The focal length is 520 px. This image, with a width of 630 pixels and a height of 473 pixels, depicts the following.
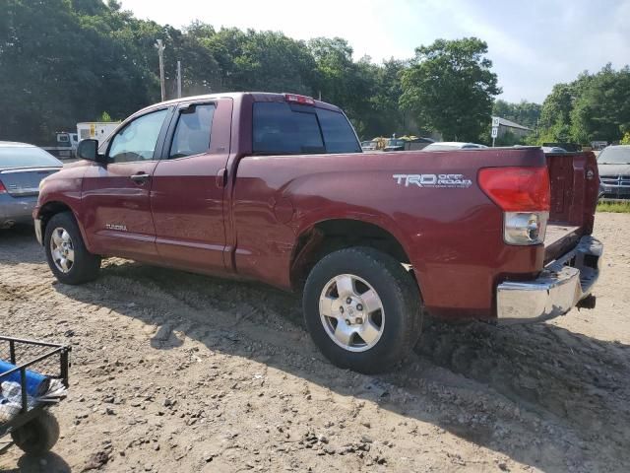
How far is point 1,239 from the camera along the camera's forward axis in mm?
8109

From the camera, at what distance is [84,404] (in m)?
3.17

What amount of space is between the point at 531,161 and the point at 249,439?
2.12 m

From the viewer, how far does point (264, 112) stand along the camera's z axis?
430 cm

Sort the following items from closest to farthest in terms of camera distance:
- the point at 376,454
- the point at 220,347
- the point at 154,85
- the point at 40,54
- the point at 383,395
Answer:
1. the point at 376,454
2. the point at 383,395
3. the point at 220,347
4. the point at 40,54
5. the point at 154,85

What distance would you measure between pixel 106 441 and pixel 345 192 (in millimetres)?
1984

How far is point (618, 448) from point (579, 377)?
874 mm

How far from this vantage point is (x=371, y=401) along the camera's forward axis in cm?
318

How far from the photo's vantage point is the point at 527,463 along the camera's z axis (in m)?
2.62

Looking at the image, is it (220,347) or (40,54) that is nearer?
(220,347)

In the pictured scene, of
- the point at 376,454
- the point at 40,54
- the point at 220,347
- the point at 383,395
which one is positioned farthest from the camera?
the point at 40,54

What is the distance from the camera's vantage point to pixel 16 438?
2.58m

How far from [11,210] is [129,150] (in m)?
3.64

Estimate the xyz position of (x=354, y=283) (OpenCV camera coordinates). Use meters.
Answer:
(0.26, 0.31, 3.43)

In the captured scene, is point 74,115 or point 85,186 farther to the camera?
point 74,115

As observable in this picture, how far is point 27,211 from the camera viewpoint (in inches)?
301

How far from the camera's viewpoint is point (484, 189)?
2857mm

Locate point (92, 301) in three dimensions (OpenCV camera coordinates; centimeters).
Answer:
(-214, 62, 500)

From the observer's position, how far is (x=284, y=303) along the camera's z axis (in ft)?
15.9

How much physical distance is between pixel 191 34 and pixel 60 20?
66.7ft

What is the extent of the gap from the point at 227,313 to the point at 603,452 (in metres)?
2.99

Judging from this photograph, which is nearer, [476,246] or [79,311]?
[476,246]

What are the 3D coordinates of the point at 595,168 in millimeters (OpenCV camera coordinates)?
(2239, -547, 4176)
